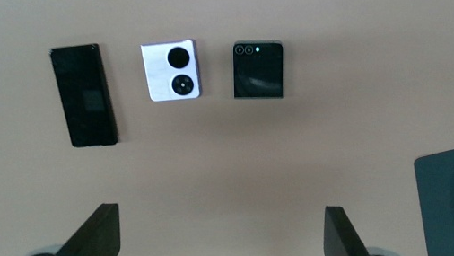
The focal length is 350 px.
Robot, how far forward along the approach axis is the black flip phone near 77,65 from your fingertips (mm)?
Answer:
About 344 millimetres, forward only.
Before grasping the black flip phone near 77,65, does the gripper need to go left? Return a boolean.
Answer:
True
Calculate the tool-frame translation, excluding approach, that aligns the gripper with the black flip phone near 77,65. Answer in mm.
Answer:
Go 234 millimetres to the left and 57 millimetres up.
